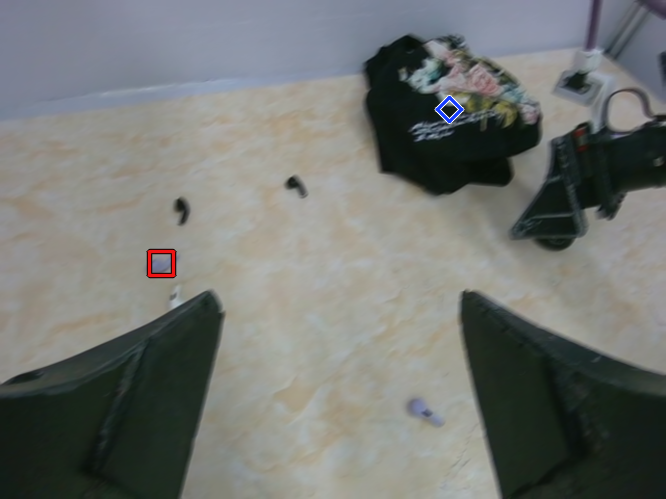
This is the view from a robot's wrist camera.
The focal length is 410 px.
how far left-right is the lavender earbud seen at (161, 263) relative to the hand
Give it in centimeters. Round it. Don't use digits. nineteen centimetres to the left
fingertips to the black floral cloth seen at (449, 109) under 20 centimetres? no
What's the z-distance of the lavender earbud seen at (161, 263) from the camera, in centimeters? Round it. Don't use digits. forty-three centimetres
